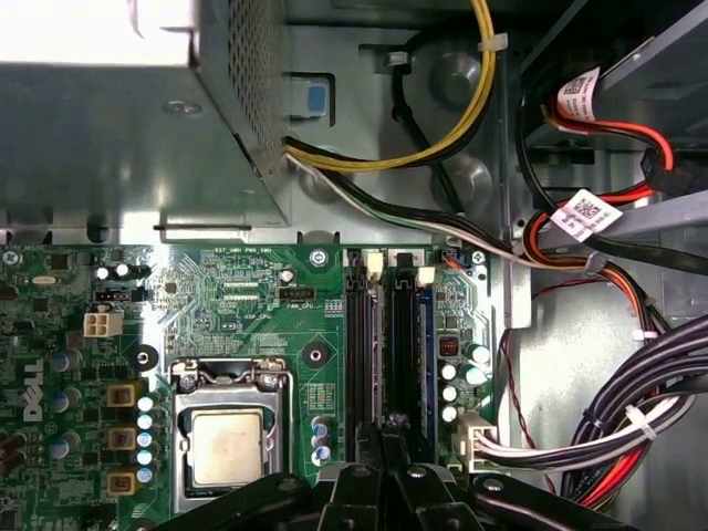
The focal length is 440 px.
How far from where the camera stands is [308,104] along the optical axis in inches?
8.30

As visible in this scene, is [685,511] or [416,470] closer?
[416,470]

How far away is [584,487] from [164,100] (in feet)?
0.568

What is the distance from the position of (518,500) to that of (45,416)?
0.194m

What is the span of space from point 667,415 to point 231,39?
0.169 m

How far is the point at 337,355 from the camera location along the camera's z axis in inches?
7.74

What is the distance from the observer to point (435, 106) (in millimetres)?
215

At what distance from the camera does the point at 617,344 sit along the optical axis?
223mm

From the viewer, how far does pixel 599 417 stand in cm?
15.8

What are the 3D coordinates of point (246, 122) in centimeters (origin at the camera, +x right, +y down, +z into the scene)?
(-2.2, -3.1, 9.1)

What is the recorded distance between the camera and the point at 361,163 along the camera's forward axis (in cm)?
17.2

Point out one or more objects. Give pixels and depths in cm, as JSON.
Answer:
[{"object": "power supply", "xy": [112, 68], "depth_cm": 5.6}]

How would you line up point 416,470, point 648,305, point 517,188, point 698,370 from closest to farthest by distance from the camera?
point 416,470 < point 698,370 < point 648,305 < point 517,188

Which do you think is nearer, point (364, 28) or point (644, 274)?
point (644, 274)

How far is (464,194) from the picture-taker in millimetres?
213

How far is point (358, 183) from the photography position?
0.685ft

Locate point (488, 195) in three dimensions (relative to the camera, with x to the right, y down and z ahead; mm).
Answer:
(66, -37, 214)

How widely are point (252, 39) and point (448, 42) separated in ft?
0.483
